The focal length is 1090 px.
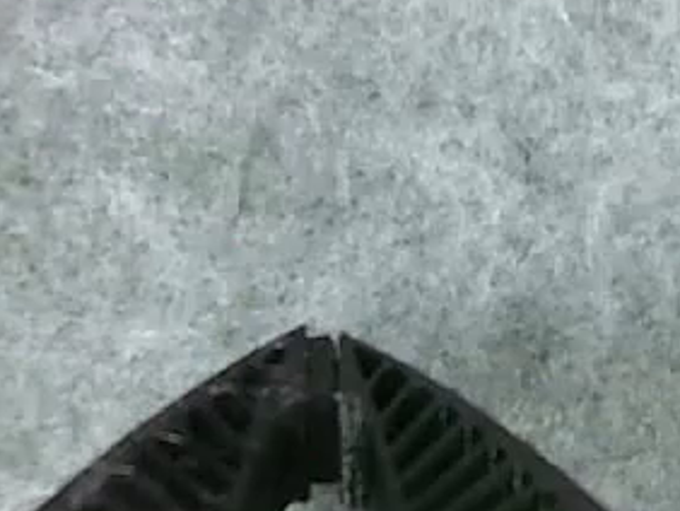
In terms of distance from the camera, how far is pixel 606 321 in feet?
0.473

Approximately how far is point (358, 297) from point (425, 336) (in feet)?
0.034

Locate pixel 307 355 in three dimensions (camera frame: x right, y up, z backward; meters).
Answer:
(-0.004, -0.011, -0.126)

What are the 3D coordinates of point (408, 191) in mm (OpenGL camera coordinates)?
(9, 8, -144)

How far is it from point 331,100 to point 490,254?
2.9 centimetres

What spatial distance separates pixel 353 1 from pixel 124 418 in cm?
6.2

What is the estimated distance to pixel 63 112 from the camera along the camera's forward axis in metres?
0.143

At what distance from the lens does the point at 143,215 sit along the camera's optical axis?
0.143 meters

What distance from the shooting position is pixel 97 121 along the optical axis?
0.143 meters

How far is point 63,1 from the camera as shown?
143 mm

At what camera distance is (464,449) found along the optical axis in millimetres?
111

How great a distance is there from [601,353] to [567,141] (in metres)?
0.029

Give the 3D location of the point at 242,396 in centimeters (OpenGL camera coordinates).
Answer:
(-1.0, -1.5, -11.5)

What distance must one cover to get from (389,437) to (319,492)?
0.091ft

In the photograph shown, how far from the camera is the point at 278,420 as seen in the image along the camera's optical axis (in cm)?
11.1

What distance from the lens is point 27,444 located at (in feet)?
0.463

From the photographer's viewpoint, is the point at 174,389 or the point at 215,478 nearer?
the point at 215,478

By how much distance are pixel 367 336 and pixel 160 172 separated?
34mm

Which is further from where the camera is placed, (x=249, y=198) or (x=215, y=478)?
(x=249, y=198)

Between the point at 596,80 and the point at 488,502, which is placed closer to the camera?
the point at 488,502

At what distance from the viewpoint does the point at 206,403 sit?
0.113m
